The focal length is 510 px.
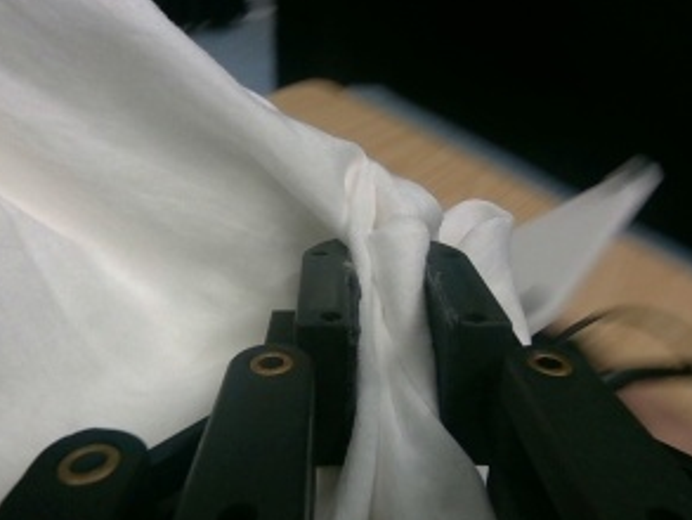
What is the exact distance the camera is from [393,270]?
101 millimetres

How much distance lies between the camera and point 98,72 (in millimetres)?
149

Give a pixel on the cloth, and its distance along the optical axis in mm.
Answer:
(67, 277), 167 mm

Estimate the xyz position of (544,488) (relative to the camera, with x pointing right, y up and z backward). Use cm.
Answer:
(2.4, -2.8, -6.2)

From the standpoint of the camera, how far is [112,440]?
6.1 cm

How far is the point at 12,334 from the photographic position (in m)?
0.154

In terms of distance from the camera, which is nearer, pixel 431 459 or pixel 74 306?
pixel 431 459

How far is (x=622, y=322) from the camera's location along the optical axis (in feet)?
1.186

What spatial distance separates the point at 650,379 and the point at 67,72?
1.155 ft

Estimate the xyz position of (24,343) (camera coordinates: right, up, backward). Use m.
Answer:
(-0.099, -0.026, -0.155)

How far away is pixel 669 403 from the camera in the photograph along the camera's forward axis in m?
0.313

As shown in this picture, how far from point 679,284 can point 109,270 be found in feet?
1.319

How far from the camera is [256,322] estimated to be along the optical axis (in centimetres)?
16.7

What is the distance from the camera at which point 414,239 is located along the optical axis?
0.357ft

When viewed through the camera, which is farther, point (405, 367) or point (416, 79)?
point (416, 79)

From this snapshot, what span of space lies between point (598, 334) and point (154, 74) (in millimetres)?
325

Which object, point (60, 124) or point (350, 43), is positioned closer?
point (60, 124)
